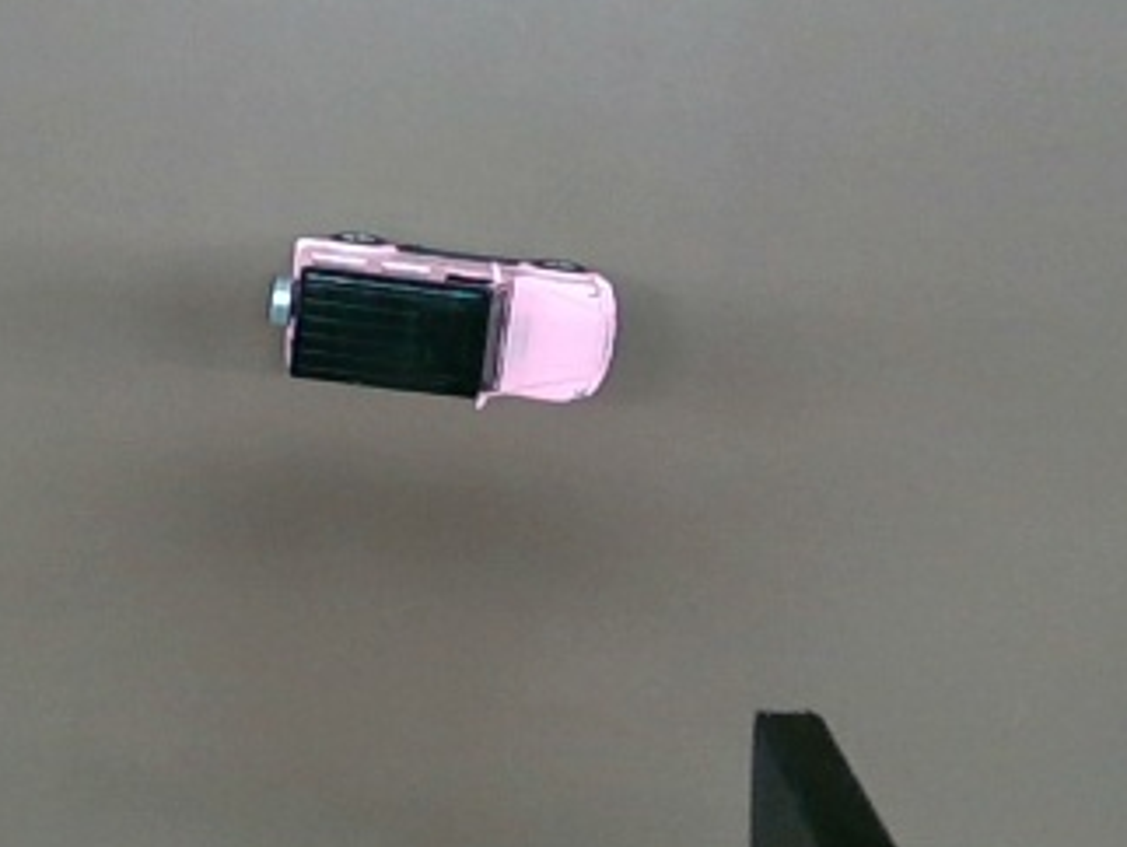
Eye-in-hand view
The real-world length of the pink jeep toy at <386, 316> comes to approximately 129 millimetres.
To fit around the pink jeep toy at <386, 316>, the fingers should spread 52 millimetres.
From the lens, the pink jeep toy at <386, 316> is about 490 millimetres away.
